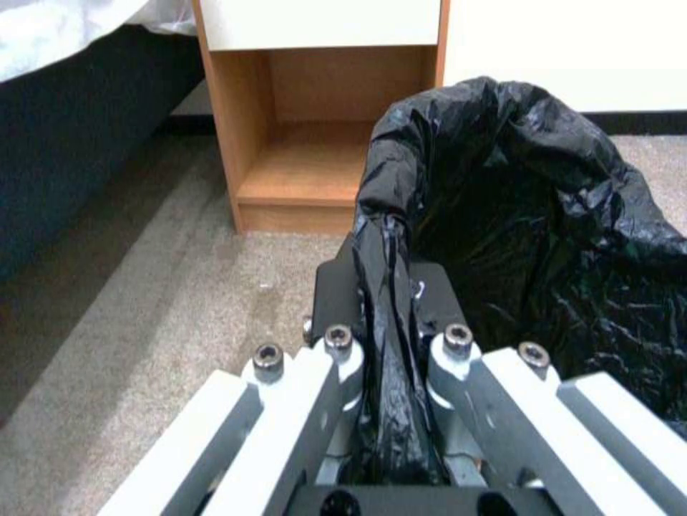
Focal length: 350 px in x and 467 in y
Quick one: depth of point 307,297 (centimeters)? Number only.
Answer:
61.9
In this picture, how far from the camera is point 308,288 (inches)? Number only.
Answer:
24.9
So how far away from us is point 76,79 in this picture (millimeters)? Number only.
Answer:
433
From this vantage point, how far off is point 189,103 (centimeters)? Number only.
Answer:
104.5
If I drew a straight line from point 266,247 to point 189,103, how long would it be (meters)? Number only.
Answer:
0.560
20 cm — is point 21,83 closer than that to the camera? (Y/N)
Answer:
N
